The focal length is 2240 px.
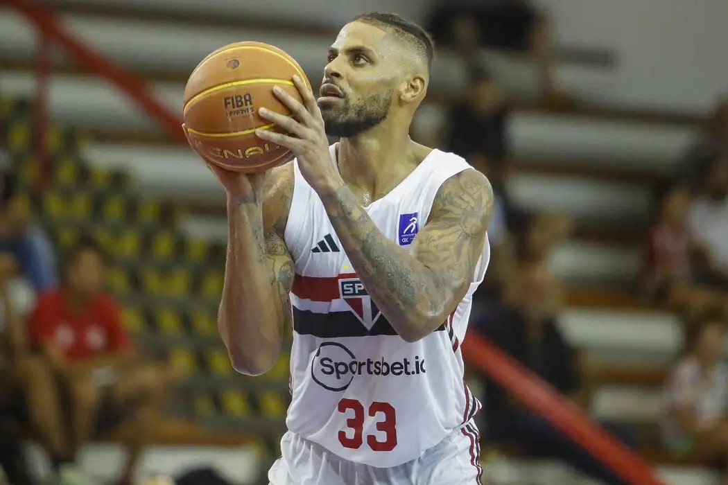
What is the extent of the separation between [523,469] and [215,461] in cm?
187

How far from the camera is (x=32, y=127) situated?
53.5 ft

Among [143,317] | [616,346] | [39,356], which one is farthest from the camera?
[616,346]

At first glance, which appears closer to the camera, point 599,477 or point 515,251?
point 599,477

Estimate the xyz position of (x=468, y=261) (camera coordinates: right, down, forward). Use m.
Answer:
(0.30, 0.05, 6.41)

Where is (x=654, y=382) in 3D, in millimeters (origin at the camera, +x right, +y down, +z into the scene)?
(2298, 1112, 17719)

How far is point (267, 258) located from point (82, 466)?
20.7ft

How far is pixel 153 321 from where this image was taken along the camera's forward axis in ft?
50.2

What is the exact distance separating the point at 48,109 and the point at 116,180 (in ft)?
3.71

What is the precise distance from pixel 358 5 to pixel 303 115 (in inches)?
689

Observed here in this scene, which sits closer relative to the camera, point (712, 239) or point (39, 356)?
point (39, 356)

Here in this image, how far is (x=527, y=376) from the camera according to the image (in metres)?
11.4

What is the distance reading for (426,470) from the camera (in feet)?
22.3

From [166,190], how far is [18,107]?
160 centimetres

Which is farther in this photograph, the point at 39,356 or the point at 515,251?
the point at 515,251

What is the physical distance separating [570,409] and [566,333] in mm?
6181

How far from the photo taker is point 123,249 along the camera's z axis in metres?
16.1

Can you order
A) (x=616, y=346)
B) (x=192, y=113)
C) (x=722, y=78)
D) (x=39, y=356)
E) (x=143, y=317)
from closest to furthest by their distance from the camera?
1. (x=192, y=113)
2. (x=39, y=356)
3. (x=143, y=317)
4. (x=616, y=346)
5. (x=722, y=78)

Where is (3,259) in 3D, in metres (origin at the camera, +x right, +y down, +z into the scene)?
(-2.18, 0.10, 13.55)

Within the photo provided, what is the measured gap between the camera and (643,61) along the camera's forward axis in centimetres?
2300

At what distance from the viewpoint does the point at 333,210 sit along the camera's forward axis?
19.3 feet

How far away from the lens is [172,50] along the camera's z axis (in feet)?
67.6

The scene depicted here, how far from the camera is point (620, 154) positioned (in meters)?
21.4
